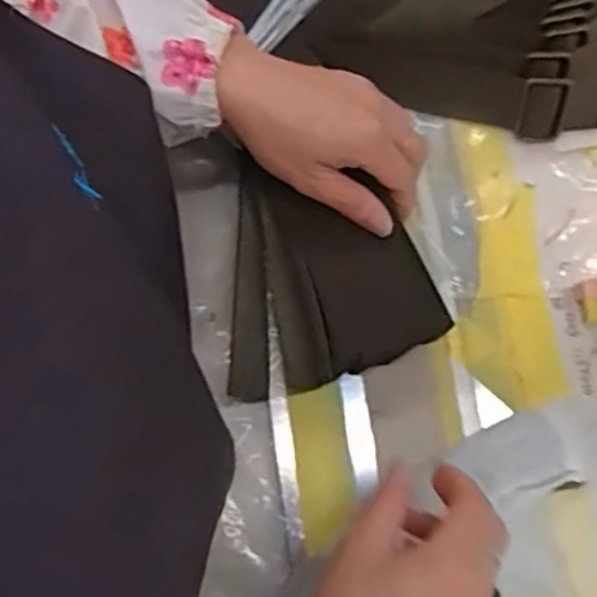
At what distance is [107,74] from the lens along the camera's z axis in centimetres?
30.0

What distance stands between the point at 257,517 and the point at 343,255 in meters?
0.156

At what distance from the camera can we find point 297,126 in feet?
1.198

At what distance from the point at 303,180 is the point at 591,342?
0.197 meters

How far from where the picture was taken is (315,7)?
1.443 feet

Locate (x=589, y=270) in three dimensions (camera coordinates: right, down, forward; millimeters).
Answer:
(177, -17, 437)

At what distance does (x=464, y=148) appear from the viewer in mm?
456

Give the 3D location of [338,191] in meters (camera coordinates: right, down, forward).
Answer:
(0.022, -0.058, 0.390)

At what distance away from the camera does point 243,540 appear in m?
0.404

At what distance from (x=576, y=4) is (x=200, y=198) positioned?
261 mm

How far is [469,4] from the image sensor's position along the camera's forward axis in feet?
1.404

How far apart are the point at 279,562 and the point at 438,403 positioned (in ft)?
0.417

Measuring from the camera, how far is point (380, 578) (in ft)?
0.978

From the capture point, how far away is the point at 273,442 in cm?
41.9

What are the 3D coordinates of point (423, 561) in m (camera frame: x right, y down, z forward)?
(0.051, 0.108, 0.296)

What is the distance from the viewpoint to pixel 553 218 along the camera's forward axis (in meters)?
0.445

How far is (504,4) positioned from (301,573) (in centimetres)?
35.3

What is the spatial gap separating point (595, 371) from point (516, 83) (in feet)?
0.584
